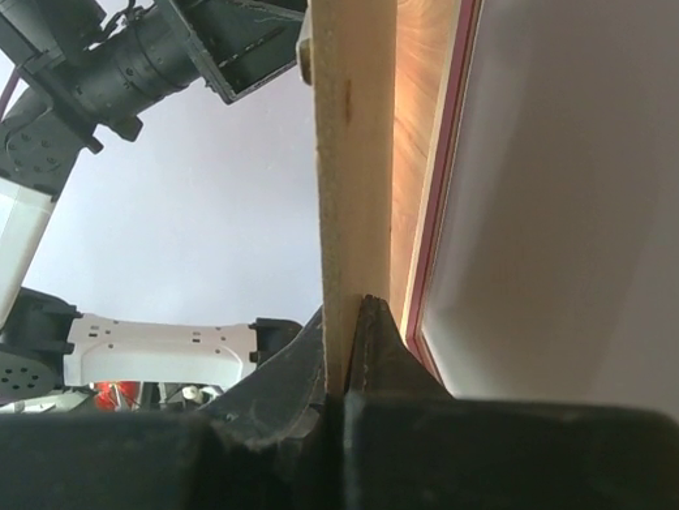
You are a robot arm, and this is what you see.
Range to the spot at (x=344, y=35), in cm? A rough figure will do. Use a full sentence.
The camera sees the spot at (x=344, y=35) at a depth of 9 centimetres.
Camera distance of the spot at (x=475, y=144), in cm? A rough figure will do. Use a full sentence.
Measured from the camera, the spot at (x=475, y=144) is 37 centimetres away.
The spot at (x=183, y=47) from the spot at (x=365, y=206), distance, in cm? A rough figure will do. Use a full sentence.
The spot at (x=365, y=206) lies at a distance from the spot at (x=183, y=47) of about 32 centimetres.
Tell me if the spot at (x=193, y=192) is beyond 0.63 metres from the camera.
yes
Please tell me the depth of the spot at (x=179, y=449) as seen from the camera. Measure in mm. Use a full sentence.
In this image, the depth of the spot at (x=179, y=449) is roughly 37 millimetres.
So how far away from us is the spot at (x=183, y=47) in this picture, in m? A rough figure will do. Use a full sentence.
The spot at (x=183, y=47) sits 0.39 metres from the camera.
